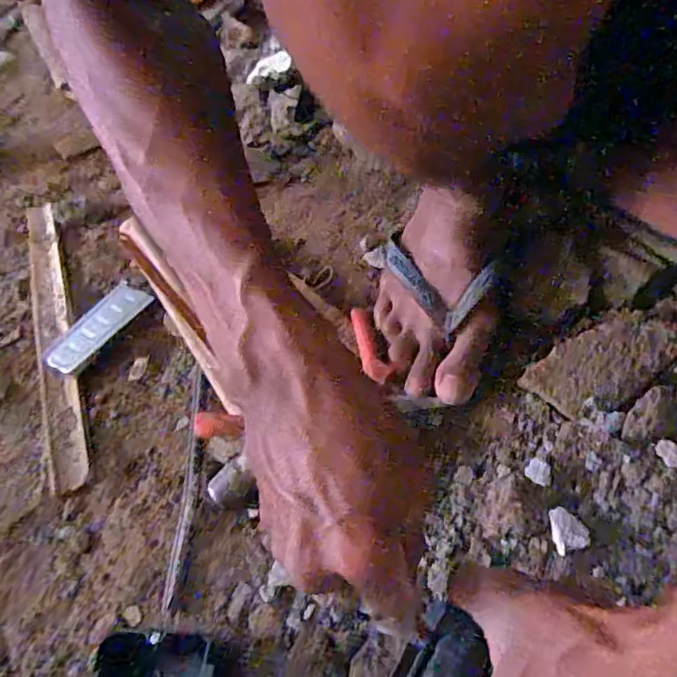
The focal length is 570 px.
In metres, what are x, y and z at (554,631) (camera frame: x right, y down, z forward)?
(0.085, 0.114, 0.224)

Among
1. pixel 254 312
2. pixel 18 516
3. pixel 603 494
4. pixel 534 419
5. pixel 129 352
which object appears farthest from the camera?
pixel 129 352

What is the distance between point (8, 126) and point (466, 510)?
820 millimetres

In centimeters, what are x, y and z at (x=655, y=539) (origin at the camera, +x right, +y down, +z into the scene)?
(19.3, 12.2, 34.1)

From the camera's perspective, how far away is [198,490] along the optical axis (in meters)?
0.431

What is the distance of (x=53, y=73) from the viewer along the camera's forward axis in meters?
0.878

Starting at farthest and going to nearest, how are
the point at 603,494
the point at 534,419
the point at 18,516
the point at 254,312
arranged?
the point at 18,516 → the point at 534,419 → the point at 603,494 → the point at 254,312

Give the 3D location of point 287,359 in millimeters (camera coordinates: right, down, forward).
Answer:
(-21, 8, 253)

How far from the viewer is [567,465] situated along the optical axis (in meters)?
0.379

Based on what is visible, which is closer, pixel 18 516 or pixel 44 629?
pixel 44 629

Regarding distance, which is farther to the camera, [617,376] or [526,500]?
[617,376]

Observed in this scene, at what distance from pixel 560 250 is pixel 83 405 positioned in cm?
41.4

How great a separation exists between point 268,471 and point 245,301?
0.246ft

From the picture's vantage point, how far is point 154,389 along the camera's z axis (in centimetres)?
49.9

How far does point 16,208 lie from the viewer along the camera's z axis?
2.298ft

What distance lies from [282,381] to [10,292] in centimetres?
46.3

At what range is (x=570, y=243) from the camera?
0.460 meters

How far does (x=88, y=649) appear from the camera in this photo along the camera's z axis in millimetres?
392

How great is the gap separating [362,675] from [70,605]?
8.19 inches

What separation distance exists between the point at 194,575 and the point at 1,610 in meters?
0.132

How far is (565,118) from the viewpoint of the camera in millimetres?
450

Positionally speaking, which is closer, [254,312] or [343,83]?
[254,312]

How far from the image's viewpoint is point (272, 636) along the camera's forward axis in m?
0.372
